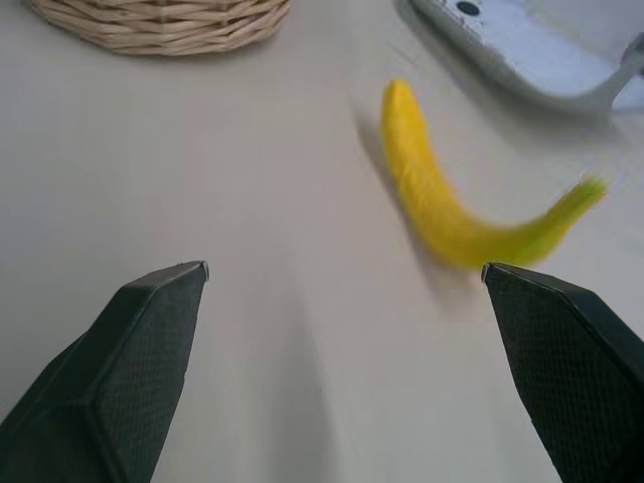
The depth of the banana located at 443,201 is 21.4 cm.
Point 519,144 and the banana located at 443,201 sit about 15.3 cm from each other.
The actual distance between point 570,335 and point 561,369 is close to 0.7 cm.
Along the camera's viewing axis, point 519,144 is 31.8 cm out.
Comparing point 406,340 and point 561,449, the more distant object is point 406,340.
